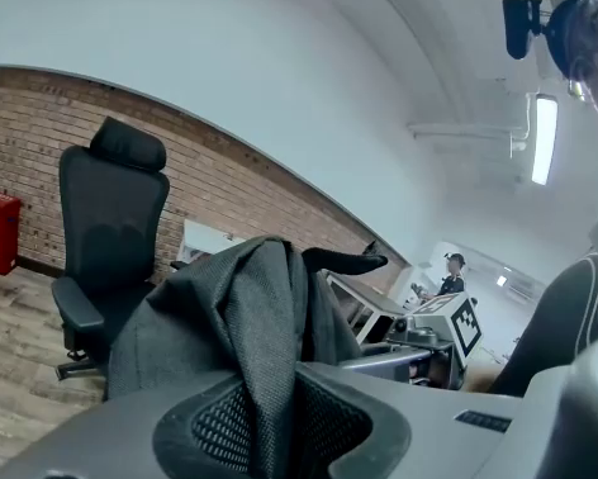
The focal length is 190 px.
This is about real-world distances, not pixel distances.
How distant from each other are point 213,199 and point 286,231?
27.51 inches

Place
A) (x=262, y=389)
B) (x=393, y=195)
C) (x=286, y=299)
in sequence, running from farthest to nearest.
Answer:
(x=393, y=195)
(x=286, y=299)
(x=262, y=389)

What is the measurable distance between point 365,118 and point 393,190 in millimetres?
858

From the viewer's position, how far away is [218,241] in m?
1.069

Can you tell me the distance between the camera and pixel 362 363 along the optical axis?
5.86 inches

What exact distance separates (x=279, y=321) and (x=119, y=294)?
0.957 m

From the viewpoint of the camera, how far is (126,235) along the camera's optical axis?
628 millimetres

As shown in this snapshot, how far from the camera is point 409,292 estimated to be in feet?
10.482

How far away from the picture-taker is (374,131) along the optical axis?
5.829 feet

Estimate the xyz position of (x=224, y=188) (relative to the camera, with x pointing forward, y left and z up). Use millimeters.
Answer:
(1337, 532, 389)

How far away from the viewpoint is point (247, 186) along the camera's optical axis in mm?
1429

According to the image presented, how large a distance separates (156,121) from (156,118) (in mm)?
17

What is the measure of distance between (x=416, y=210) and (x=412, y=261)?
86.0 centimetres

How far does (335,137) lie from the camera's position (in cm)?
157.6

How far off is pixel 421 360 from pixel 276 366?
18.7cm

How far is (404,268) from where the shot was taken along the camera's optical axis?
3233 mm

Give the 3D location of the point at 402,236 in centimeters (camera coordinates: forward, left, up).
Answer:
(251.3, -140.2, 7.1)

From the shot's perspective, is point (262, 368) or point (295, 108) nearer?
point (262, 368)

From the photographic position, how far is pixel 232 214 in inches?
55.96

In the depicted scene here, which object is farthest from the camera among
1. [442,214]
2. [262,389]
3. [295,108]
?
[442,214]

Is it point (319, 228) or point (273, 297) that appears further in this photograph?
point (319, 228)

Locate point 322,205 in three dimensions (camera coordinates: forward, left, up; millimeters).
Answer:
(1853, -225, 322)

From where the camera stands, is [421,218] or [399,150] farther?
[421,218]
